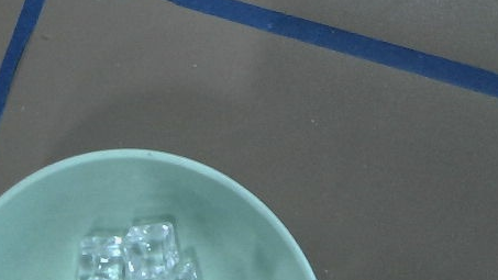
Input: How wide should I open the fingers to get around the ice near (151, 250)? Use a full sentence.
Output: Width-wise, the ice near (151, 250) comes in at 2.2 centimeters.
